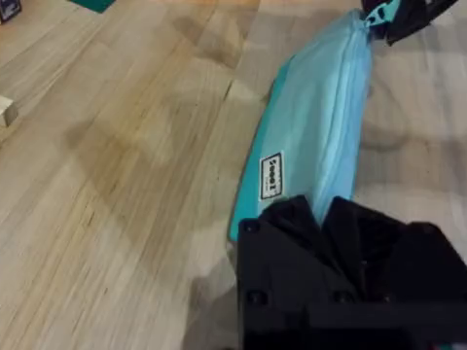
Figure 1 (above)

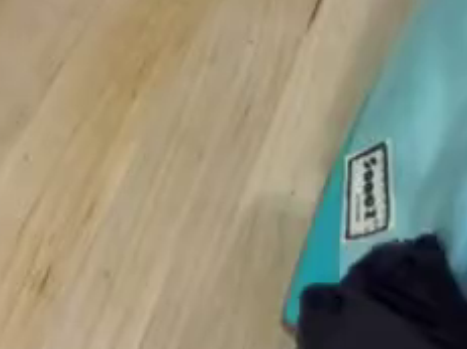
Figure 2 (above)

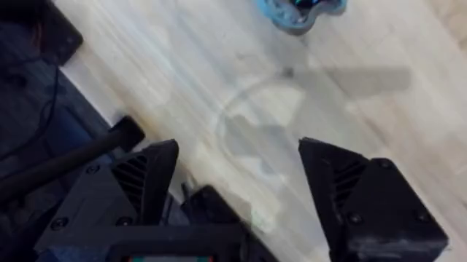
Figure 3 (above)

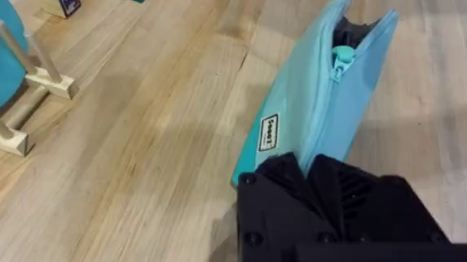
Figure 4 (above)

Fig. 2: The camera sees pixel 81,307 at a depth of 0.259 metres.
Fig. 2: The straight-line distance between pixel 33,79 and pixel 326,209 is 0.136 metres.
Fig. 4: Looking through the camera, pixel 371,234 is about 0.133 metres away.
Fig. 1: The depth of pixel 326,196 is 0.200 metres.
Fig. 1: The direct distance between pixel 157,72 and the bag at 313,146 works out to 0.184 metres.
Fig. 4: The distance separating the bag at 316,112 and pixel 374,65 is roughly 0.075 metres.
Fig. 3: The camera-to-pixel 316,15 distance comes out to 0.324 metres.
